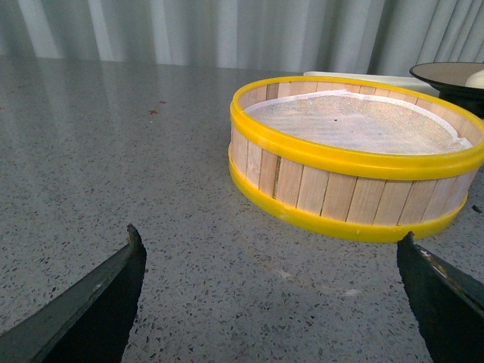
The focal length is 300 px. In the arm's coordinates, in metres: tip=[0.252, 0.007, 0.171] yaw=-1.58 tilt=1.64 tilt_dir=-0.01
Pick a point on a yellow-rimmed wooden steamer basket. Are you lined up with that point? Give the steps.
Yellow-rimmed wooden steamer basket: pixel (343, 193)
Where the gripper would land if it went straight down: below the image
Offset right in the image ≈ 0.059 m
Offset up in the image ≈ 0.096 m
Image right, in the arm's axes = (cos(yaw), sin(yaw)) = (cos(-1.58), sin(-1.58)) = (-0.009, -1.000)
Image up, in the arm's axes = (-sin(yaw), cos(yaw)) = (1.000, -0.009)
Move = offset right × image right + offset up × image up = 0.059 × (-0.009, -1.000) + 0.096 × (1.000, -0.009) = (0.095, -0.060) m
New position = tip + move = (0.252, 0.007) + (0.095, -0.060) = (0.347, -0.053) m
Length of the move = √(0.095² + (-0.060)²) = 0.112 m
Lined up (within 0.02 m)? 0.112 ≥ 0.02, so no
